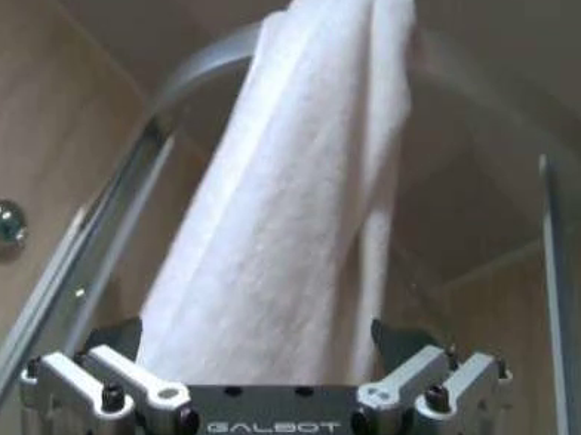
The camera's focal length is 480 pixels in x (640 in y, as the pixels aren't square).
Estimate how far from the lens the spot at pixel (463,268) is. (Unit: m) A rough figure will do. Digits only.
1.30
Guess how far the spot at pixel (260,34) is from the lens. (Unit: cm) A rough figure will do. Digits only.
65
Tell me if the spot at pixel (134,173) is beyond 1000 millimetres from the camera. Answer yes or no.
no
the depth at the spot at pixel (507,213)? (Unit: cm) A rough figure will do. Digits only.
117
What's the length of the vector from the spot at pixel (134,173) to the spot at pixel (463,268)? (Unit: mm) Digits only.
894
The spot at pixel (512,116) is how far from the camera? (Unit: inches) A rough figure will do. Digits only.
23
